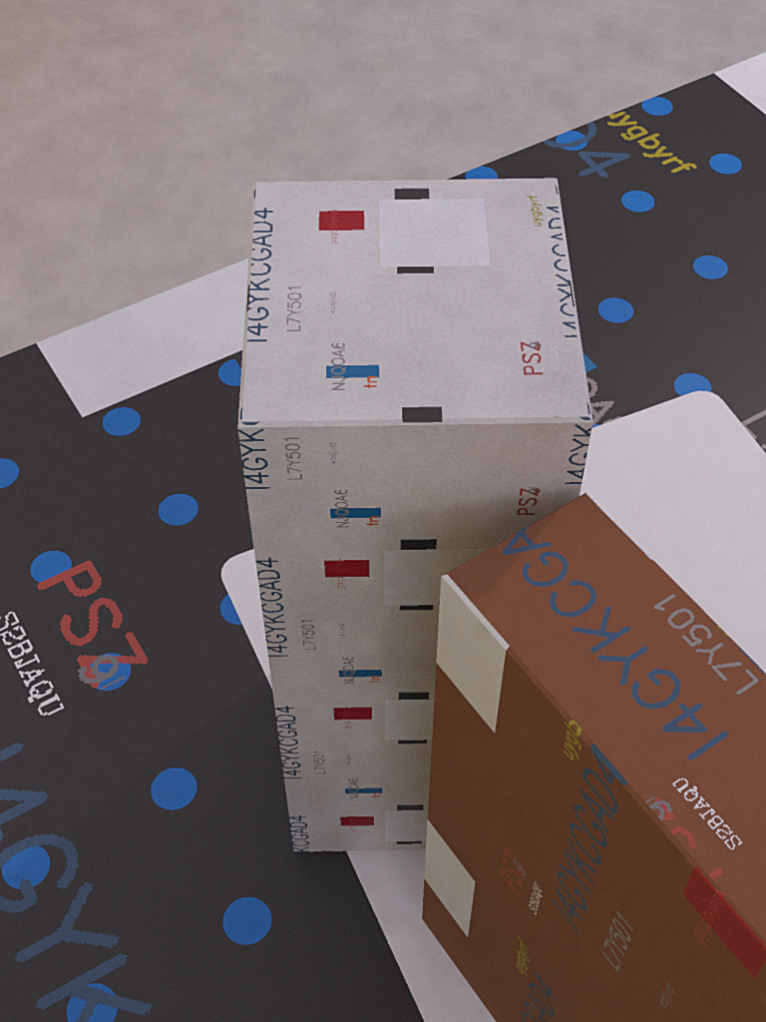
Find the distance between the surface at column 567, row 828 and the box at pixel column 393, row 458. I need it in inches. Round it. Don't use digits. three inches
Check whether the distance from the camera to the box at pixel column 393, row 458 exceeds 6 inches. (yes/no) yes
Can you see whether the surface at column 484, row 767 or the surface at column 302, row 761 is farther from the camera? the surface at column 302, row 761
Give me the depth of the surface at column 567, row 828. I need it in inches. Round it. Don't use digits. ten inches
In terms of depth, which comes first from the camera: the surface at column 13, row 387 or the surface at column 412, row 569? the surface at column 412, row 569
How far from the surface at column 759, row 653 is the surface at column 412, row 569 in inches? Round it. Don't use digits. eight inches
